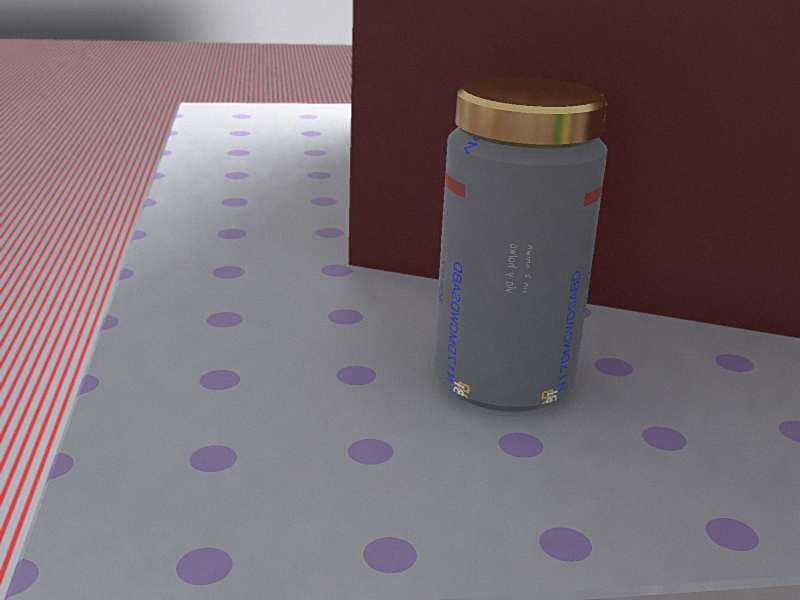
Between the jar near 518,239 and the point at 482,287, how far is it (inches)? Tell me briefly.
It's about 1.0 inches.
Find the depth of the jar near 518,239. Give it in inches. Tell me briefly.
The camera is 13.4 inches from the jar near 518,239.
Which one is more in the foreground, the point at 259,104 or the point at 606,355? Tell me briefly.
The point at 606,355.
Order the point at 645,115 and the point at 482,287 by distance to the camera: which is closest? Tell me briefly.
Going with the point at 482,287.
